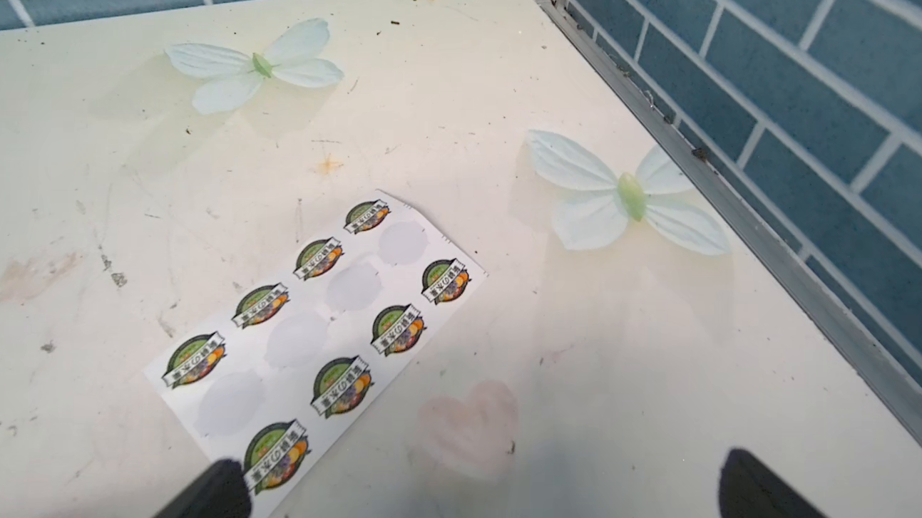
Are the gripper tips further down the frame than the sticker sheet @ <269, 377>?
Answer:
Yes.
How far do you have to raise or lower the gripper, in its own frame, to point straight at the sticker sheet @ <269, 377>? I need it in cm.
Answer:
It's 5.0 cm down in the gripper's frame.
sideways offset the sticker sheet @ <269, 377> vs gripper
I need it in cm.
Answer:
That's 7.7 cm to the left.
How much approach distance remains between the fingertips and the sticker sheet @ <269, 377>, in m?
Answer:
Around 0.072 m forward.
